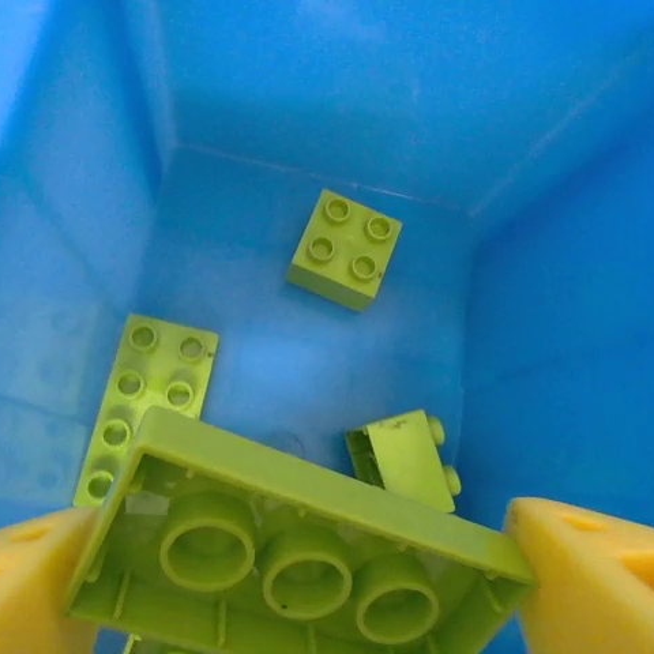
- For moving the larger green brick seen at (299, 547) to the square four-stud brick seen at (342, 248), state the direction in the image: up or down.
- Up
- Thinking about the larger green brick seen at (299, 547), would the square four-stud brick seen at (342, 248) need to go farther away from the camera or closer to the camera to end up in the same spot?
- Closer
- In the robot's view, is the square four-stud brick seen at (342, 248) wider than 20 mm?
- Yes
